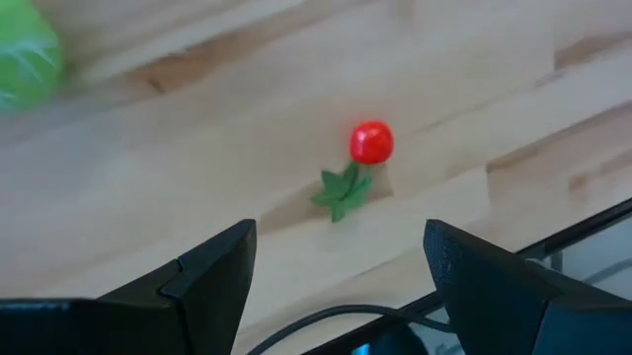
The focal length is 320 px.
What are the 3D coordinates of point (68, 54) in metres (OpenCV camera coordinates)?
(-0.113, -0.057, 0.143)

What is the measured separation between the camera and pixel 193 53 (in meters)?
0.15

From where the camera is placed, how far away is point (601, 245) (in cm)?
29.5

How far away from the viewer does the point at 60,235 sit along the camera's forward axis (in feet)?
0.56

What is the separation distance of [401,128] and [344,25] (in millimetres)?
70

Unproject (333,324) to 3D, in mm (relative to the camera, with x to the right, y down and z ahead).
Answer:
(11, 112, 247)

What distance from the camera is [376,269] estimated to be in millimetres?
237

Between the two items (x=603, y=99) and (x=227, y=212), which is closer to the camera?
(x=227, y=212)

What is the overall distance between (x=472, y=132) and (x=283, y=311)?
7.16 inches

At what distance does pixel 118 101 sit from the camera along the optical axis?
154 millimetres

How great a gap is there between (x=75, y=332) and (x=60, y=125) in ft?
0.52

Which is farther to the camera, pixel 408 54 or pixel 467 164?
pixel 467 164

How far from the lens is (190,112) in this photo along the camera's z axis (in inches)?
6.47

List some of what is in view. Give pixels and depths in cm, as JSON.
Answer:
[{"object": "green ball", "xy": [20, 54], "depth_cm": 11.2}, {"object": "green leaf", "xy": [343, 190], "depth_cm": 20.3}]

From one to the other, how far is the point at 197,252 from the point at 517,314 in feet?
0.24

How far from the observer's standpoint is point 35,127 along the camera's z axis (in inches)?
5.91

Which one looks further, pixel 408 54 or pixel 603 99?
pixel 603 99

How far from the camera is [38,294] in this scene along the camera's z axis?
7.09 inches
